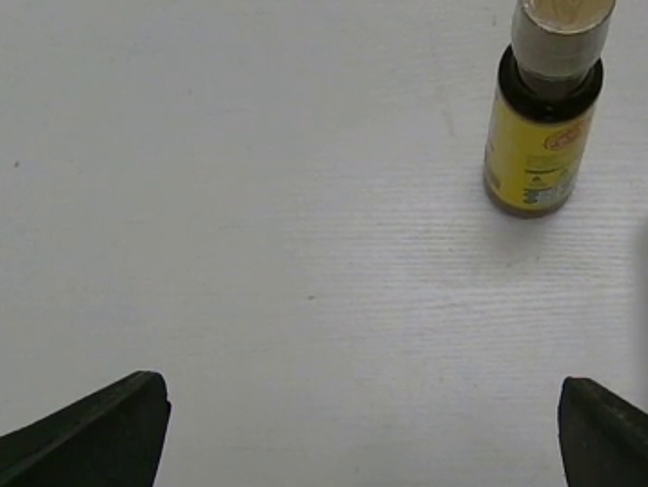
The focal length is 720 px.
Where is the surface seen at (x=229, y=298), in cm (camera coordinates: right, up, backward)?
(-4.7, -2.8, -36.0)

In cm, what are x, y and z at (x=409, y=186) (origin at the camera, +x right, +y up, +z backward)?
(4.3, 2.8, -35.7)

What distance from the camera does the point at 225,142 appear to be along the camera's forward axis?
0.384m

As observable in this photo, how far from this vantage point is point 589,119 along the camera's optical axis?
0.829ft

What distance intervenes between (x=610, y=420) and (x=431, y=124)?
0.268 meters

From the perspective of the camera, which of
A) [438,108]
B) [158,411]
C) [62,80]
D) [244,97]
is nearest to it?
[158,411]

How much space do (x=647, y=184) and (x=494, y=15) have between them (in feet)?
0.385

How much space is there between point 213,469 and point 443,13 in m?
0.258

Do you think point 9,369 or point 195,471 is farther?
point 9,369

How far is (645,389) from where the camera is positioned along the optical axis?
0.308m

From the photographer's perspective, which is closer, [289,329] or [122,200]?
[289,329]

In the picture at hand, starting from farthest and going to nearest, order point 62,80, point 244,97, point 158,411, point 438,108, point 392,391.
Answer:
point 62,80 > point 244,97 > point 438,108 > point 392,391 > point 158,411

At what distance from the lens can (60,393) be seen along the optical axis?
36.5 centimetres

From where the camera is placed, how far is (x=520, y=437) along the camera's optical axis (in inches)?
12.36

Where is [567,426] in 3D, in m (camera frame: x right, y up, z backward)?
(0.049, -0.036, -0.136)

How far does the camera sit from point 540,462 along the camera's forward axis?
1.014 ft

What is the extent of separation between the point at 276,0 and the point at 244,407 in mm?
217

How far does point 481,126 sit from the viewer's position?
0.358 m

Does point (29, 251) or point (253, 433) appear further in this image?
point (29, 251)

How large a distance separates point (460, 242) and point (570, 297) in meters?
0.059

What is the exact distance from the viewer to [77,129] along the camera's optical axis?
0.404 meters

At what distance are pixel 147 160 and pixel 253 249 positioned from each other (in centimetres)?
7.8

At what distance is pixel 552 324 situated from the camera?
12.79 inches
